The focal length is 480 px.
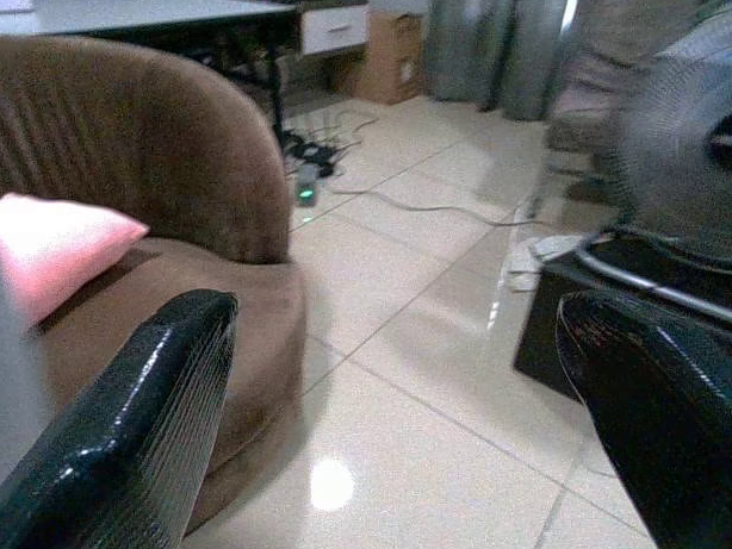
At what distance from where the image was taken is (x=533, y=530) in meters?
0.847

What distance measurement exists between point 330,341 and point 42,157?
0.713 m

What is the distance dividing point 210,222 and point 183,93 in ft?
0.769

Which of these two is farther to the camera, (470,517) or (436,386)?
(436,386)

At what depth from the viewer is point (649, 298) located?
885mm

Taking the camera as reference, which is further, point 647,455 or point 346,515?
point 346,515

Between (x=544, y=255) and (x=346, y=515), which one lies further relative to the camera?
(x=544, y=255)

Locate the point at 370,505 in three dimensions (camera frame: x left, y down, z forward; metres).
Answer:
(-0.007, 0.414, 0.876)

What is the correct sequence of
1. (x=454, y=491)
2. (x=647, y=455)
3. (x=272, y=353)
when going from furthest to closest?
(x=454, y=491), (x=272, y=353), (x=647, y=455)

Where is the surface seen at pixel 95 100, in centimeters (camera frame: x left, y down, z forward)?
(49.0, -31.5, 86.8)

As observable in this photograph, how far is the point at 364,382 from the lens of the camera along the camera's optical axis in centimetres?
110.7

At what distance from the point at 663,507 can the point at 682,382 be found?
21mm

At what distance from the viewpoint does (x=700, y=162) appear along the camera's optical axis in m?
0.806

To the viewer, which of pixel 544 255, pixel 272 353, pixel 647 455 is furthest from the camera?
pixel 544 255

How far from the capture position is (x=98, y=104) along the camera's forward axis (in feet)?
2.851

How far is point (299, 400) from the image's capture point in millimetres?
959

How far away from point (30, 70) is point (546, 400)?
1196mm

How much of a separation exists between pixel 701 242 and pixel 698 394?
3.195ft

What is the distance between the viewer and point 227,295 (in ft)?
0.312

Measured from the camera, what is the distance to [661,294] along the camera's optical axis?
2.870ft

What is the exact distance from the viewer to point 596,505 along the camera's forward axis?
0.886 meters

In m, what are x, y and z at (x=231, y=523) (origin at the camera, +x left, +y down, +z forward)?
(0.233, 0.433, 0.847)

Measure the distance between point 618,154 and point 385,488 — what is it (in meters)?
0.765
